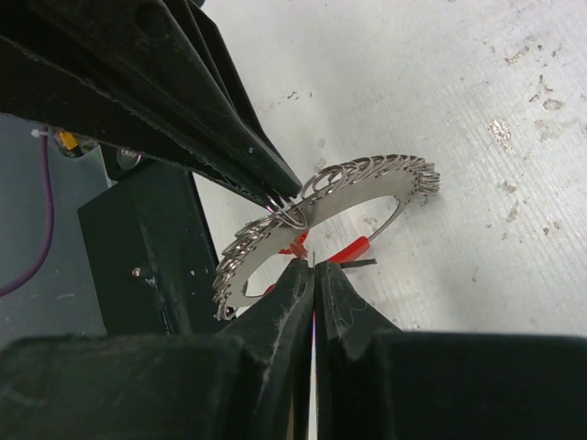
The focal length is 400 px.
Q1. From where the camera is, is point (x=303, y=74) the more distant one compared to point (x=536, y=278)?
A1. Yes

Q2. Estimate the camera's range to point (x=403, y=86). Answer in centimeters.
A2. 27.0 centimetres

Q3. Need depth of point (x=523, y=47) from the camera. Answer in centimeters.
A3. 23.8 centimetres

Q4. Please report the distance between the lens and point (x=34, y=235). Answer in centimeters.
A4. 43.5 centimetres

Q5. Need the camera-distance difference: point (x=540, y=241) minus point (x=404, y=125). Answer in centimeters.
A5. -4.4 centimetres

